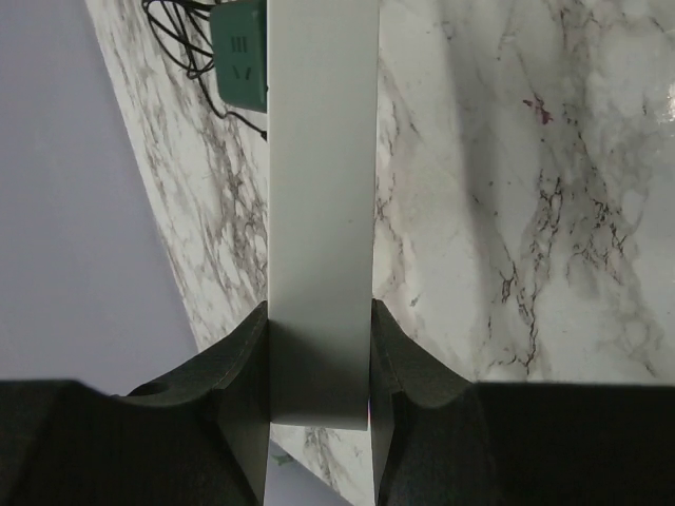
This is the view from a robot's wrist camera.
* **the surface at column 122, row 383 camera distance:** 66.9 centimetres
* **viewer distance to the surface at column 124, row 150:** 65.0 centimetres
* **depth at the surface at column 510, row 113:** 18.3 centimetres
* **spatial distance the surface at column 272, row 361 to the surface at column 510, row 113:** 14.7 centimetres
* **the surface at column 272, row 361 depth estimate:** 12.5 centimetres
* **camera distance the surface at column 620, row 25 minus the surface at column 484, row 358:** -9.5 centimetres
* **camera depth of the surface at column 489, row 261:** 21.6 centimetres
